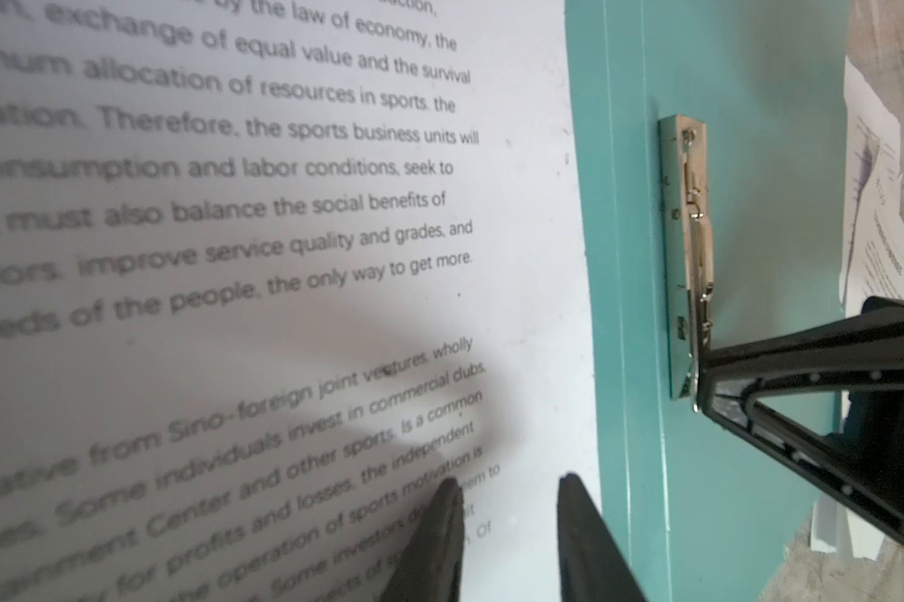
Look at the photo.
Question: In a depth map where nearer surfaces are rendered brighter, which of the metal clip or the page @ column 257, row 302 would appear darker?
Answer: The metal clip.

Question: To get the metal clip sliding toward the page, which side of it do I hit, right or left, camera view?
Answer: Right.

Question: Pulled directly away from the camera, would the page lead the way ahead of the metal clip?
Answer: No.

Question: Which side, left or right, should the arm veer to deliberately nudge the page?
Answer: Left.

